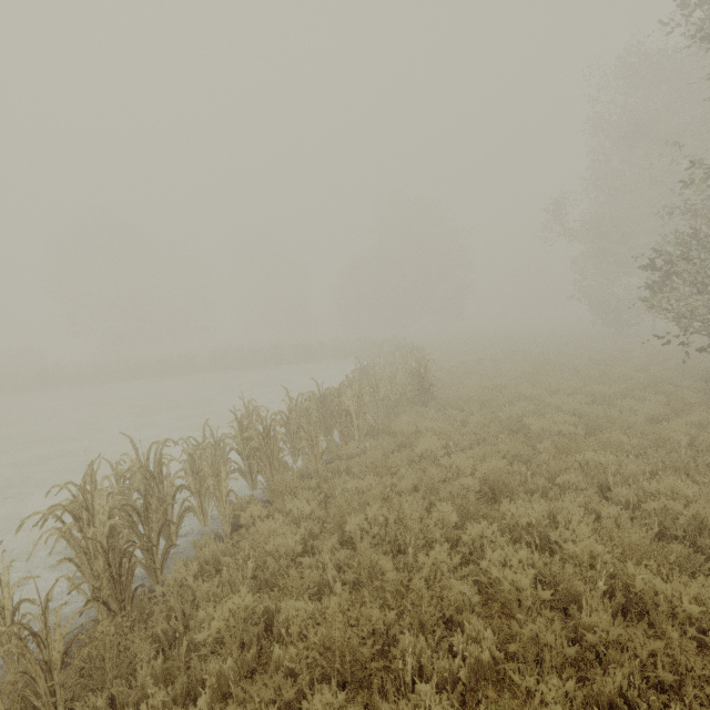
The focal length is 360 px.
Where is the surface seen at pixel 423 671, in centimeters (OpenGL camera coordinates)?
(67, -311, -348)

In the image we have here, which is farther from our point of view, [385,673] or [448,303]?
[448,303]

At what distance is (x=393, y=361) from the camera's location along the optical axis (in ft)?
55.8

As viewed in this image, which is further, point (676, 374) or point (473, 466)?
point (676, 374)

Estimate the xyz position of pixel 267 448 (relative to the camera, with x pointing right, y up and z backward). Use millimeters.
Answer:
(-1783, -1920, -7270)

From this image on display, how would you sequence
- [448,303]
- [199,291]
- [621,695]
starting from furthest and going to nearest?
1. [199,291]
2. [448,303]
3. [621,695]

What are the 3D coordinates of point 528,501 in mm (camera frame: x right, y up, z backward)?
(2749, -2327, -5621)

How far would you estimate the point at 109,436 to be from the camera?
1452 centimetres

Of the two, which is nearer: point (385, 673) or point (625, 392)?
point (385, 673)

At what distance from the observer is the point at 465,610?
4039mm

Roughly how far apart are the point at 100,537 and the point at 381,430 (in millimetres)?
6600

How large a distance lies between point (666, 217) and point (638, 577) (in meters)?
29.6

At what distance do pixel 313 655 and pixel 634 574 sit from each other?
11.8 feet

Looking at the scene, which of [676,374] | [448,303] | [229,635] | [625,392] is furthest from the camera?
[448,303]

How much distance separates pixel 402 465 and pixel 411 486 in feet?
3.53

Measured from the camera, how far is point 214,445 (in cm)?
781

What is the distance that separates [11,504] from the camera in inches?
355

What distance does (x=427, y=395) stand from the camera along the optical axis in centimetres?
1216

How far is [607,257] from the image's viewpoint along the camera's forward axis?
23297 millimetres
